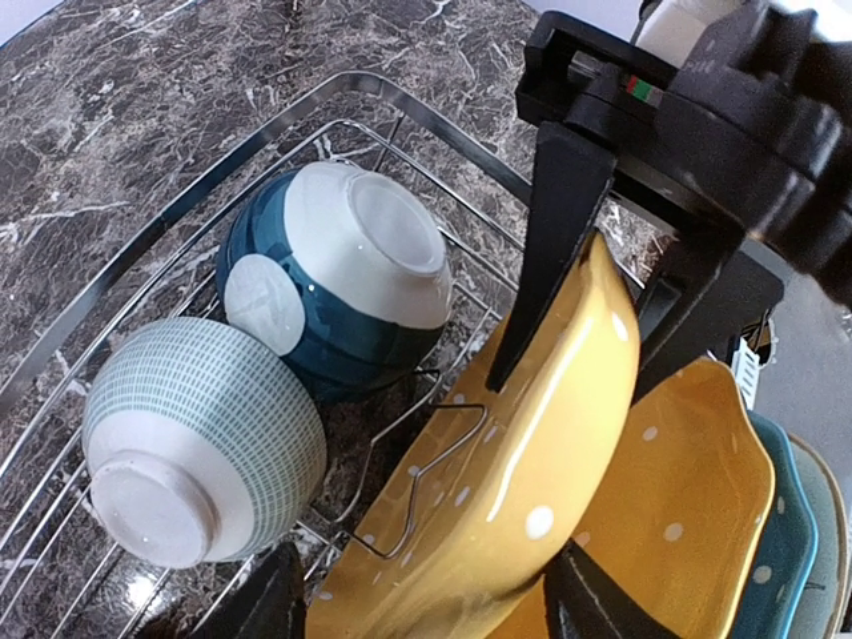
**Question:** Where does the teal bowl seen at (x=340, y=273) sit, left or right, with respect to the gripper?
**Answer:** left

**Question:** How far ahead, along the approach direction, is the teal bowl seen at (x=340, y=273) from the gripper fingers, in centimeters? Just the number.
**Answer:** 9.3

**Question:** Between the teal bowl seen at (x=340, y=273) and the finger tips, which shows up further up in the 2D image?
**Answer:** The teal bowl seen at (x=340, y=273)

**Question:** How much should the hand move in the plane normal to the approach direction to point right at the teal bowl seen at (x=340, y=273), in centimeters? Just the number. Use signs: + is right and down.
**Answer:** -3.0, -3.7

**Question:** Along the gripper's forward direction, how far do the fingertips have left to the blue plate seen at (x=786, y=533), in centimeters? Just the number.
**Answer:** 1.3

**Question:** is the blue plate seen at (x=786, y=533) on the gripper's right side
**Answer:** Yes

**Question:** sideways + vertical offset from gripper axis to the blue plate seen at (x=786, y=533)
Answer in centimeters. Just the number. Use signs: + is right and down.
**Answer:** 13.4, 3.1

